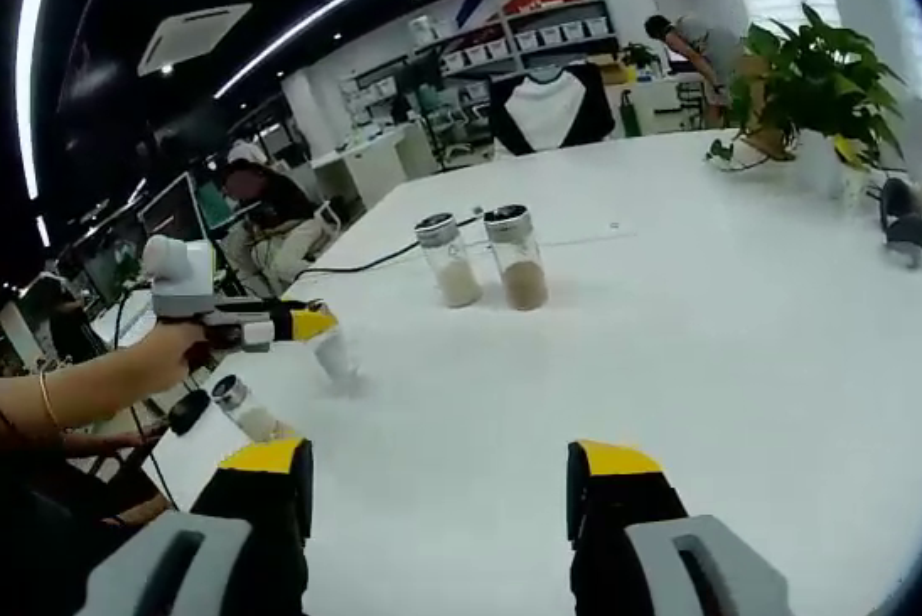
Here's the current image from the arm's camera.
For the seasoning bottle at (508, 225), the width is 5.1 centimetres.
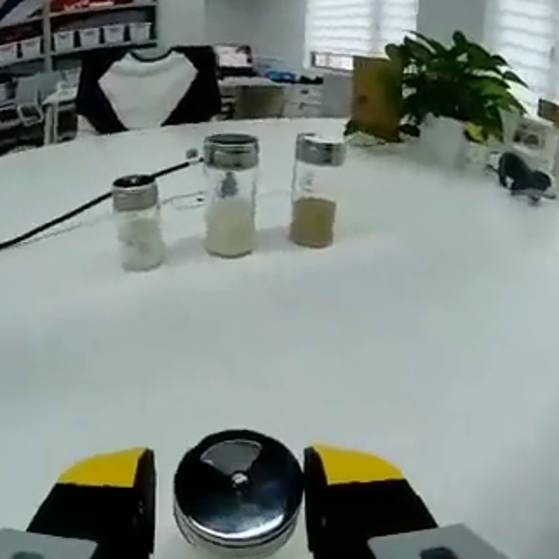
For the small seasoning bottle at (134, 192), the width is 4.2 centimetres.
